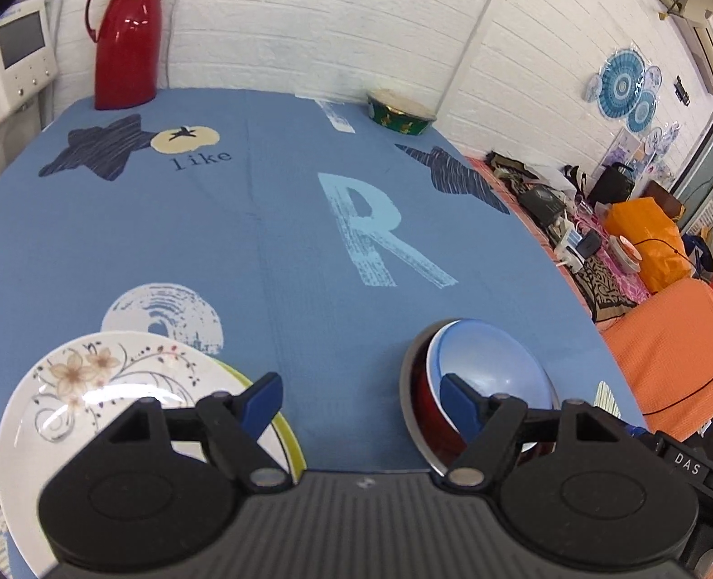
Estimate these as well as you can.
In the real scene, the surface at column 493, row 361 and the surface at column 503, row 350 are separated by 0.012 m, point to point.
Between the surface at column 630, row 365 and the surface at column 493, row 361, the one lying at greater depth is the surface at column 630, row 365.
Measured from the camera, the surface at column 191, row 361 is 0.183 m away.
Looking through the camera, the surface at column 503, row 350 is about 0.250 m away.
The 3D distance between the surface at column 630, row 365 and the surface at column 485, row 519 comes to 0.895 m.
